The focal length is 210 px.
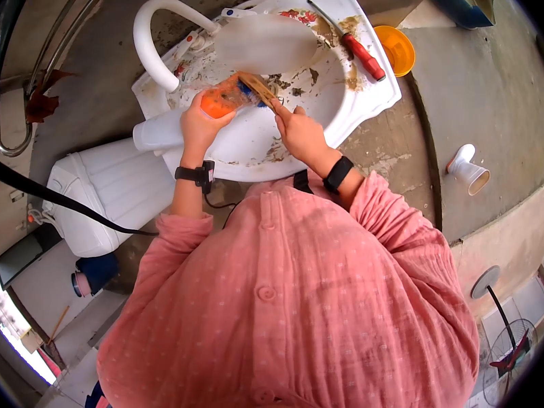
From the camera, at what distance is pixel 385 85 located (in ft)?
1.120

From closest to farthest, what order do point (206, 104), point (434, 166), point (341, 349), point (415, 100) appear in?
point (341, 349)
point (206, 104)
point (415, 100)
point (434, 166)

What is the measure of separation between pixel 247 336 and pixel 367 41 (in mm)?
524

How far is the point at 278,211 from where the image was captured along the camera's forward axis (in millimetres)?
278

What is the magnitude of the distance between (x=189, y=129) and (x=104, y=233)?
623mm

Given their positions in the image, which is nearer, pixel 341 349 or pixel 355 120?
pixel 341 349

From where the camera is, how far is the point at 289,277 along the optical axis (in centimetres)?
18.8

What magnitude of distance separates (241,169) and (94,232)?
2.281ft

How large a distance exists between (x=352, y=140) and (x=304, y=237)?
1.059 m

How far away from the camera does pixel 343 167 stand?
0.312m

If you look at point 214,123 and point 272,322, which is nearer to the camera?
point 272,322

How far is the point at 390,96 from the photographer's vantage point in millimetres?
350

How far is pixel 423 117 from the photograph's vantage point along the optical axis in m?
0.887

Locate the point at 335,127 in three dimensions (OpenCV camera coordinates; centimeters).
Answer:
(13.9, -16.2, 41.4)

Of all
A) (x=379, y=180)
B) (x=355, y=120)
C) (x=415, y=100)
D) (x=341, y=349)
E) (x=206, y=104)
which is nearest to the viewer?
(x=341, y=349)

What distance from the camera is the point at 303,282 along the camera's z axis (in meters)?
0.179

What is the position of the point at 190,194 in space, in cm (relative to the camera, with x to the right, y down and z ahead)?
(-14.5, -1.6, 35.4)

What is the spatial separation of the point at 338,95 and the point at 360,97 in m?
0.050

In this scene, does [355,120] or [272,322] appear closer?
[272,322]

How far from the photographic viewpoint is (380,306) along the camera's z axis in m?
0.144

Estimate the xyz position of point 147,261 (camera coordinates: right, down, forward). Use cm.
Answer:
(-20.3, 9.8, 29.4)

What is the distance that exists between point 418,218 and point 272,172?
1.078ft

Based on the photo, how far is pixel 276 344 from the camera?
13.5cm
